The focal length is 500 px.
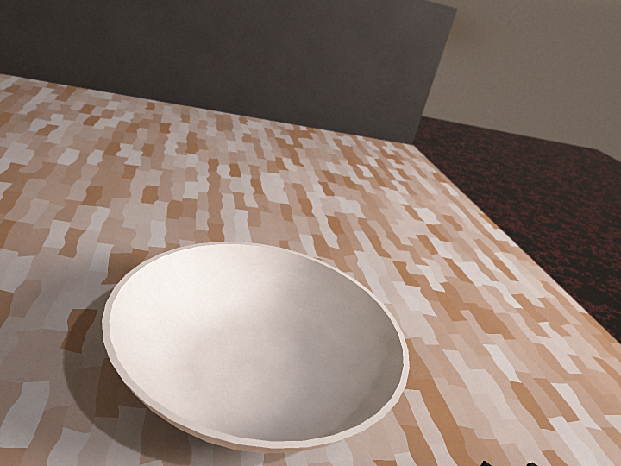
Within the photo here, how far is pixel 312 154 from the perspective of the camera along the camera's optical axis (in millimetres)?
603

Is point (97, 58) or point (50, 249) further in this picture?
point (97, 58)

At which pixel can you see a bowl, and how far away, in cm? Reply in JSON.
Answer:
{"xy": [254, 346], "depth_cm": 27.6}

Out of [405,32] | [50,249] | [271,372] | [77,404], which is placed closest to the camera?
[77,404]

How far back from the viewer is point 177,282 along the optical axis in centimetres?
28.2

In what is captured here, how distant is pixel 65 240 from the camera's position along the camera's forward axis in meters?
0.331

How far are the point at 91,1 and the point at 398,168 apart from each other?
430 mm

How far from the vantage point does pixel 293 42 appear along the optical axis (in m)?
0.673

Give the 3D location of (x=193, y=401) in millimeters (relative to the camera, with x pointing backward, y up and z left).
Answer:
(-234, -79, 55)

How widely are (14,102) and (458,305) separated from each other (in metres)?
0.494

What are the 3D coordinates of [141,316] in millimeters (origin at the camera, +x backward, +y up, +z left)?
(-253, -42, 86)

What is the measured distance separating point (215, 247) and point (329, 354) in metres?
0.092

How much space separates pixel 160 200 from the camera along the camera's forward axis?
41.1 cm

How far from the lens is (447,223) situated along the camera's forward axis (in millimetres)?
508

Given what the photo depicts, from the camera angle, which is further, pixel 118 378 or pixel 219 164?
pixel 219 164

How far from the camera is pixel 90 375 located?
0.781 ft

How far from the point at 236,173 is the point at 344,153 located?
18.9 cm

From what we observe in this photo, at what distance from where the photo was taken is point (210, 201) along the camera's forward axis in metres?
0.430
